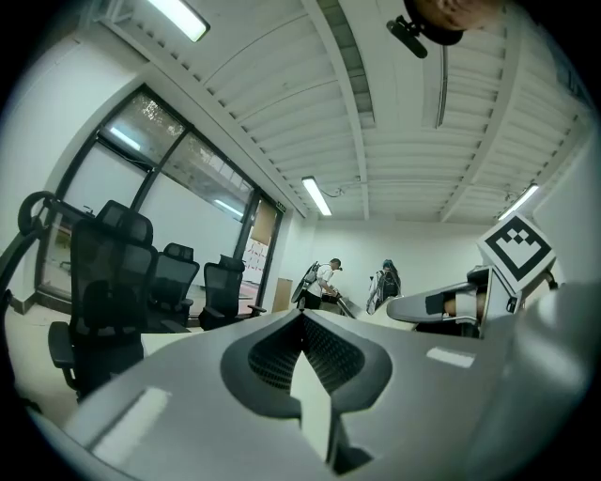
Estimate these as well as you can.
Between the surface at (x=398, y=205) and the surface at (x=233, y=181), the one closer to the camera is the surface at (x=233, y=181).
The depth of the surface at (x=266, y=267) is 3.00 metres.
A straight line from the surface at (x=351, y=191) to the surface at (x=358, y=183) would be 0.39 metres long.
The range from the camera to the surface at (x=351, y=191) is 2.64 metres.
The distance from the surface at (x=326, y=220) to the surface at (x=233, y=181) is 2.45 metres.
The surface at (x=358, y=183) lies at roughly 2.25 metres from the camera.
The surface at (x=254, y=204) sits 2.62 metres from the camera.
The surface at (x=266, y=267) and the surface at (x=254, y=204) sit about 1.35 metres from each other.
